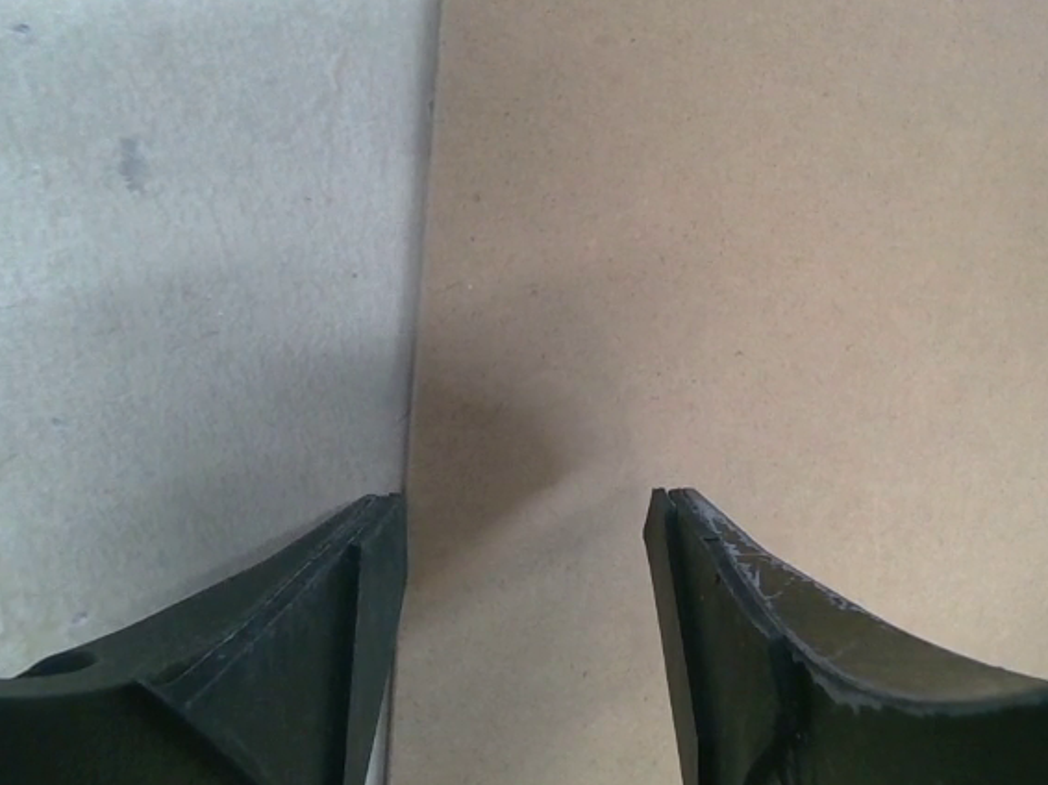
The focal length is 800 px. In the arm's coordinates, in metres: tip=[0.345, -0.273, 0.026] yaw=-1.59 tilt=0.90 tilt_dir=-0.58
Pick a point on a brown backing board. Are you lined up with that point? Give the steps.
Brown backing board: pixel (828, 258)
Spot straight below the gripper: (494, 491)
Gap right in the picture ~ 0.091 m
Gap up in the picture ~ 0.049 m
Picture right, in the arm's axes = (cos(yaw), sin(yaw)) = (cos(-1.59), sin(-1.59)) = (-0.019, -1.000)
Picture up, in the arm's axes = (-sin(yaw), cos(yaw)) = (1.000, -0.019)
Move = gap right * picture right + gap up * picture up = 0.091 * (-0.019, -1.000) + 0.049 * (1.000, -0.019) = (0.047, -0.092) m
New position = tip + move = (0.345, -0.273) + (0.047, -0.092) = (0.392, -0.365) m
Distance to move = sqrt(0.047**2 + (-0.092)**2) = 0.103 m
Lined up (within 0.02 m)? 0.103 >= 0.02, so no
